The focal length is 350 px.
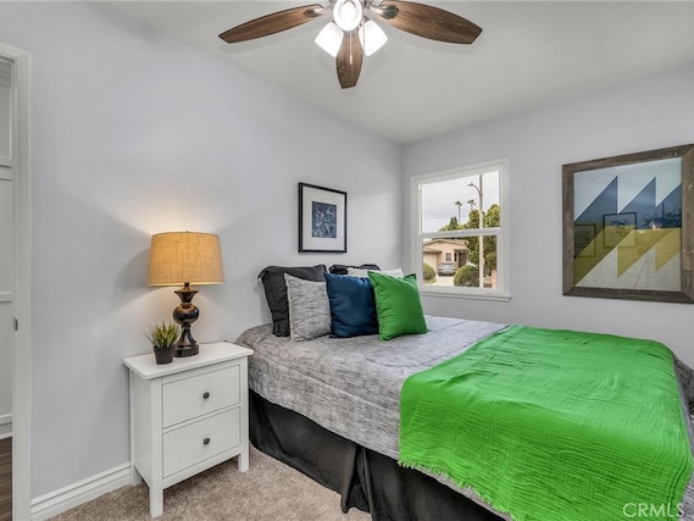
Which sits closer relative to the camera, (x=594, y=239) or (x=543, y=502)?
(x=543, y=502)

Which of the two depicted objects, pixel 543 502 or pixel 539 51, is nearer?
pixel 543 502

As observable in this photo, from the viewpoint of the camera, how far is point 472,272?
3.50 metres

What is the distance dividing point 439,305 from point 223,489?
259 centimetres

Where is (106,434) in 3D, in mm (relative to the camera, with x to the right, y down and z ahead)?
(-1237, 897, 1771)

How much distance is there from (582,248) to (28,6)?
372 cm

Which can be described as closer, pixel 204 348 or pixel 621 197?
pixel 204 348

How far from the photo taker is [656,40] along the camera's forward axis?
83.8 inches

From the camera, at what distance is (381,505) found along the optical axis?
1561 millimetres

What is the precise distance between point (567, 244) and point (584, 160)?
2.23 feet

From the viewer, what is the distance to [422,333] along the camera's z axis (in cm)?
228

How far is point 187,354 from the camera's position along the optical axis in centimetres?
183

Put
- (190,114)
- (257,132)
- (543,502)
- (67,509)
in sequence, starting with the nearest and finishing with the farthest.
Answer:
(543,502) → (67,509) → (190,114) → (257,132)

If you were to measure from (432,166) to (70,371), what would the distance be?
11.2 ft

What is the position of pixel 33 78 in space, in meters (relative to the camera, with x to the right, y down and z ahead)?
(-1.44, -0.83, 1.57)

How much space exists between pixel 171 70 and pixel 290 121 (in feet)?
3.00

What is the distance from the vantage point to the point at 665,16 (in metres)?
1.92

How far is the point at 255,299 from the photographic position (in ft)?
8.10

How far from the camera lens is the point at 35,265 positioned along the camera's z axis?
1.57 meters

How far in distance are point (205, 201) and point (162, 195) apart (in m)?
0.26

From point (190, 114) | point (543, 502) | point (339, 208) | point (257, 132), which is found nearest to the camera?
point (543, 502)

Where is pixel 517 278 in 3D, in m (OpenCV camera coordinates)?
(1.54, 0.17, 3.17)

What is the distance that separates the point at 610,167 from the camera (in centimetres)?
269
